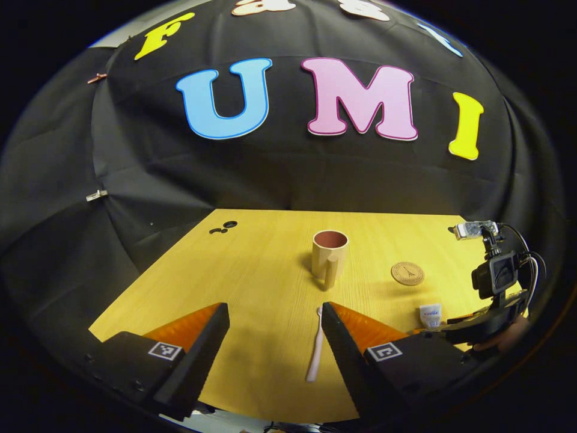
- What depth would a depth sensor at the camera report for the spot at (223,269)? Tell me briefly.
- Close to 436 mm.
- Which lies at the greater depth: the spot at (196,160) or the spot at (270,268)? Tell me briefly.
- the spot at (196,160)
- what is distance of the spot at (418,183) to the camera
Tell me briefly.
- 560 mm, roughly.
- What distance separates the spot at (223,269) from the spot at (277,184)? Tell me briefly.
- Around 375 mm, point to point.
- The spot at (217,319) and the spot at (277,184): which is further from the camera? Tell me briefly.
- I think the spot at (277,184).
